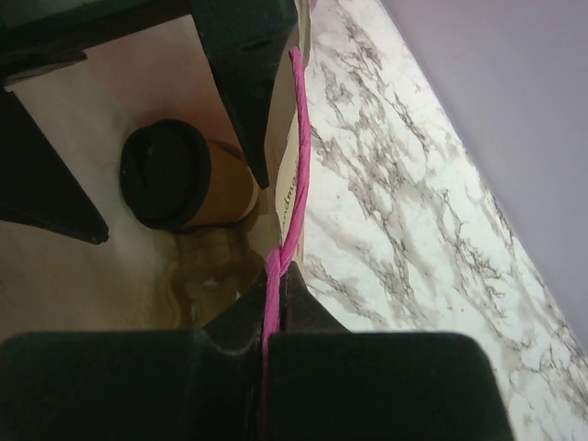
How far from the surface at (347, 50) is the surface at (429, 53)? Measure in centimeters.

13.6 cm

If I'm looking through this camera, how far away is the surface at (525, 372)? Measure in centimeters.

49.4 cm

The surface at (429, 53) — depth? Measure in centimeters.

56.0 cm

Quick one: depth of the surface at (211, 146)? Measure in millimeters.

286 mm

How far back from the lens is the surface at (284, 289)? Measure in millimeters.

111 mm

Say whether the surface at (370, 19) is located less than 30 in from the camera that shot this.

yes

